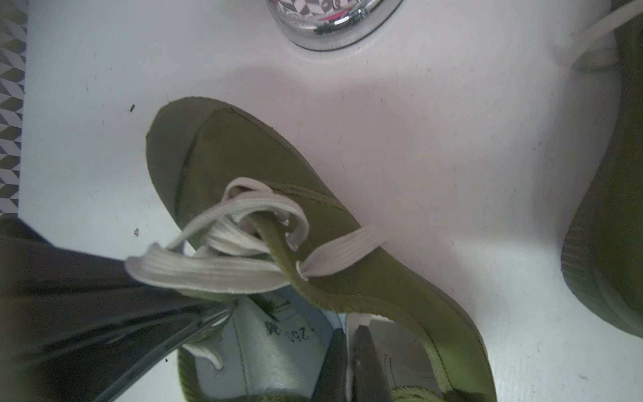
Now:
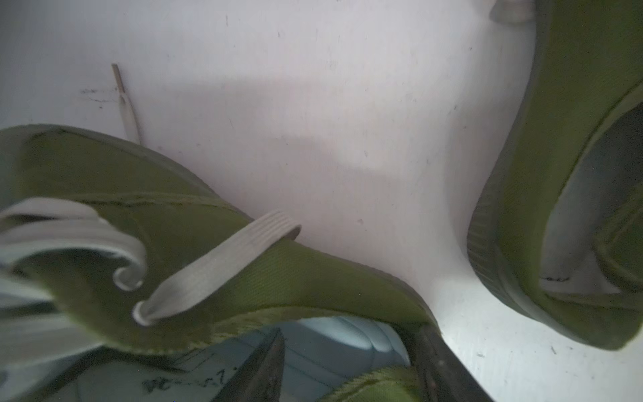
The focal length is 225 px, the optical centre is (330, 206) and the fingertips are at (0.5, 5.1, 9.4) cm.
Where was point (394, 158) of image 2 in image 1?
[481, 189]
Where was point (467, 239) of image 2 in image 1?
[561, 259]
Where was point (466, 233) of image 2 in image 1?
[560, 254]
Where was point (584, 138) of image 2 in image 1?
out of view
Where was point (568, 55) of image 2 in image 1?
out of view
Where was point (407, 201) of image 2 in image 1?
[497, 226]
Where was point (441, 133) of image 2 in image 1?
[529, 166]
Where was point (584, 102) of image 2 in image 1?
out of view
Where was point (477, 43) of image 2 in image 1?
[558, 89]
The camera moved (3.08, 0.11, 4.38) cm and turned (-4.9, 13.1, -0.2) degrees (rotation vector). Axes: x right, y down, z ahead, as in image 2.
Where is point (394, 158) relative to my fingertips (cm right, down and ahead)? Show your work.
Same point in image 1: (481, 189)
Lens distortion: small
Without the rotation = (481, 189) rotated by (4.9, -13.1, 0.2) degrees = (416, 173)
Disparity in x = 416 - 394 = 22 px
Pixels from centre = 416 - 330 = 86 px
Depth = (focal length * move right - pixels from centre * move ahead) / disparity = (225 * 3.08 - 86 * 4.38) / 22 = (693 - 376.68) / 22 = 316.32 / 22 = 14.4 cm
Right of the camera ≈ 4.1 cm
Down from the camera ≈ -2.9 cm
From the fingertips = (right, down, depth) - fingertips = (4.1, -2.9, 14.4) - (0.5, 5.1, 9.4) = (3.6, -8.0, 5.0) cm
Would closing now pinch that exact spot? no
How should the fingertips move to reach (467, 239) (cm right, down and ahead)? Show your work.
Same point in image 1: (561, 259)
Lens distortion: small
Without the rotation = (561, 259) rotated by (4.9, -13.1, 0.2) degrees = (472, 232)
Disparity in y = 232 - 239 = -7 px, too small to triangulate
Depth by eye ≈ 12.6 cm
Right of the camera ≈ 7.6 cm
Down from the camera ≈ 1.7 cm
From the fingertips = (right, down, depth) - fingertips = (7.6, 1.7, 12.6) - (0.5, 5.1, 9.4) = (7.1, -3.4, 3.2) cm
Would closing now pinch that exact spot? no
